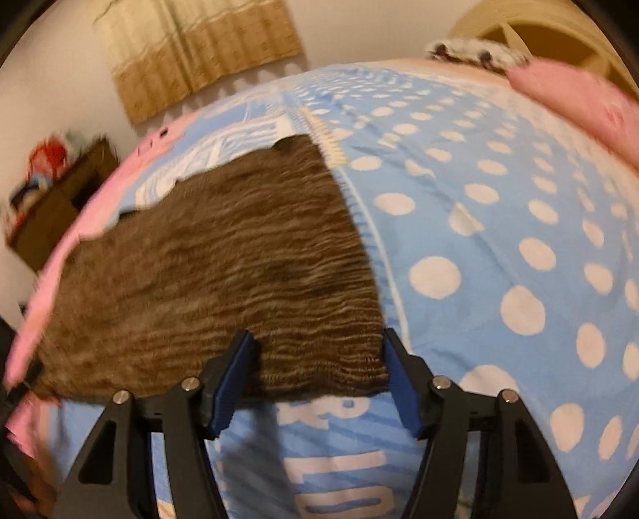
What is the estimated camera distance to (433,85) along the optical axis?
419 mm

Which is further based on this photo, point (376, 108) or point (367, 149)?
point (376, 108)

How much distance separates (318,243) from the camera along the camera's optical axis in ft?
0.468

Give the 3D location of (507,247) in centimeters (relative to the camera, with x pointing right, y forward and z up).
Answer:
(12.3, 13.0, 0.9)

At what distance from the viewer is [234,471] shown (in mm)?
80

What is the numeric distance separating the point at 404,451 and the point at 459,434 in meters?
0.046

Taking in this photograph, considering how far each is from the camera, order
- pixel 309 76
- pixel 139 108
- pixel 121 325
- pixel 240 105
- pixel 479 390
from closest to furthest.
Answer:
pixel 479 390 < pixel 121 325 < pixel 240 105 < pixel 309 76 < pixel 139 108

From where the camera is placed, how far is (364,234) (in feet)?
0.540

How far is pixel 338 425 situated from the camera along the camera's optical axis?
9.4 cm

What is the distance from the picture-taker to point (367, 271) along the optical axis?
0.128m

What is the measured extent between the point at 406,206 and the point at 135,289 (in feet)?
0.734

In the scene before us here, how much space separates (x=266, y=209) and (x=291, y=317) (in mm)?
89

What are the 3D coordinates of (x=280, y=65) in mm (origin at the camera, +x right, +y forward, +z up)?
(-292, 1532, 1546)

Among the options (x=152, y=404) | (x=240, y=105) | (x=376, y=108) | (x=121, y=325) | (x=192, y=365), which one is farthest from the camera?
(x=240, y=105)

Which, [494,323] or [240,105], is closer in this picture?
[494,323]

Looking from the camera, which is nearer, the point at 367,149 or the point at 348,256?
the point at 348,256

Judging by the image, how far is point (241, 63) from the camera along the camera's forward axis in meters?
1.402

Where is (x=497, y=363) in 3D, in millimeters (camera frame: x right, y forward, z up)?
(86, 90, -48)

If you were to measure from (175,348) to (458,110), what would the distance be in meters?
0.453

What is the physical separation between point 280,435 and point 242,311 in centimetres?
7.1

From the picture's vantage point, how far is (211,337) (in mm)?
129

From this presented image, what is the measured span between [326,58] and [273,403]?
7.317 feet

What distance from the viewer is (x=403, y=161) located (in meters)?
0.217
